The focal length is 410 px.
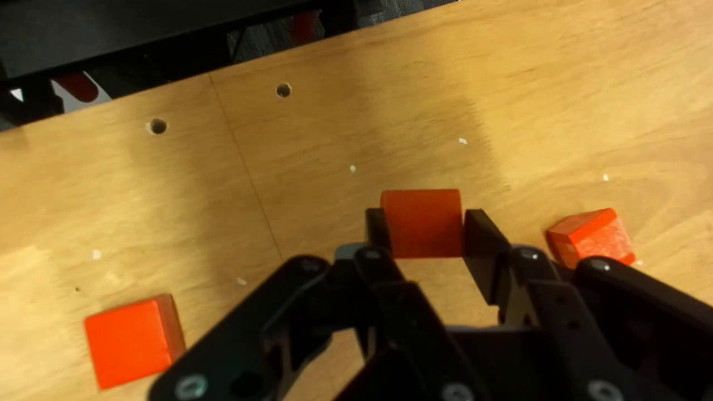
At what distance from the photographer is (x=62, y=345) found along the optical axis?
0.745ft

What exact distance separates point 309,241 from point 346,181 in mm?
45

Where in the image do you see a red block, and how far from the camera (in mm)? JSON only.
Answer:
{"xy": [424, 223], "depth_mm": 169}

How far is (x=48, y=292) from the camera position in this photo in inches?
9.00

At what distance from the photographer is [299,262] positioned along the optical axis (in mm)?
118

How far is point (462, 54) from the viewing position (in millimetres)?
295

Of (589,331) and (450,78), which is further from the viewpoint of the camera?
(450,78)

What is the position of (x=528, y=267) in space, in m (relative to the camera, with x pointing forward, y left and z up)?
(0.120, -0.050, -0.019)

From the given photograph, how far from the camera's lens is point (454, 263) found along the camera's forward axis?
0.278 meters

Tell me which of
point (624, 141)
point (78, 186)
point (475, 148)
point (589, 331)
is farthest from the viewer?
point (624, 141)

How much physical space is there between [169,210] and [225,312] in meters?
0.070

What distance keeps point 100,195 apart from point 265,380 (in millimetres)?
209

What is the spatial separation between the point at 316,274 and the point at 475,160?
0.206 metres

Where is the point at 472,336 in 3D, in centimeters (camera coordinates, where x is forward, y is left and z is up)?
(9.4, -2.6, -3.1)

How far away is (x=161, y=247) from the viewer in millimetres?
243

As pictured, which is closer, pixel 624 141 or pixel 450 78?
pixel 450 78

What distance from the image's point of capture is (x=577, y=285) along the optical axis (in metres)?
0.119

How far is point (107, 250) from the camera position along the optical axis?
9.32 inches
